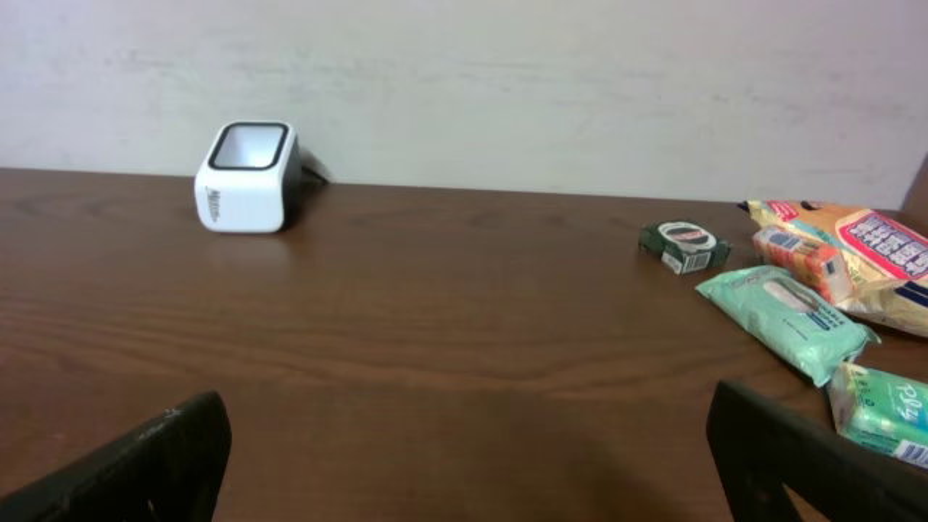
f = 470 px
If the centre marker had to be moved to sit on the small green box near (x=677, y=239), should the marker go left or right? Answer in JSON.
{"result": "right"}
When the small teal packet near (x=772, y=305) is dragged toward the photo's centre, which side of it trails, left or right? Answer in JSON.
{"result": "right"}
